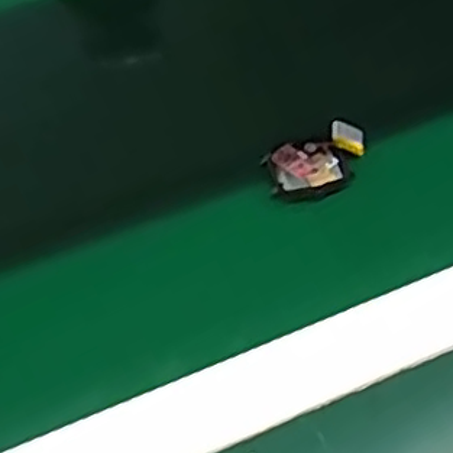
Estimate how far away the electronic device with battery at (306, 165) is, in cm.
47.9
